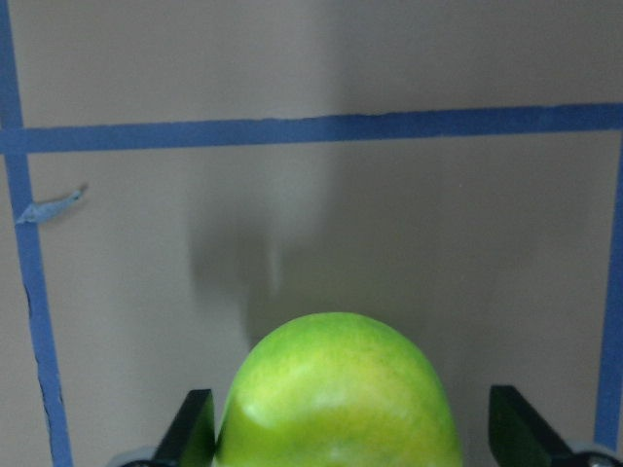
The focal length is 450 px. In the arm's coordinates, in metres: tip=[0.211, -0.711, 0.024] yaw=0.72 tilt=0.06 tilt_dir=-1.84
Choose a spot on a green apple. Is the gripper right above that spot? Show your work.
Green apple: pixel (334, 391)
Where the gripper would land: (349, 397)
Offset right in the image ≈ -0.004 m
Offset up in the image ≈ 0.011 m
Image right, in the arm's axes = (cos(yaw), sin(yaw)) = (cos(0.72), sin(0.72)) = (0.752, 0.659)
Image up, in the arm's axes = (-sin(yaw), cos(yaw)) = (-0.659, 0.752)
Move = offset right · image right + offset up · image up = -0.004 · (0.752, 0.659) + 0.011 · (-0.659, 0.752) = (-0.010, 0.006) m
Goal = tip + move = (0.211, -0.711) + (-0.010, 0.006) = (0.201, -0.705) m
Length of the move = √((-0.010)² + 0.006²) = 0.012 m
Lined up (within 0.02 m)? 0.012 < 0.02, so yes
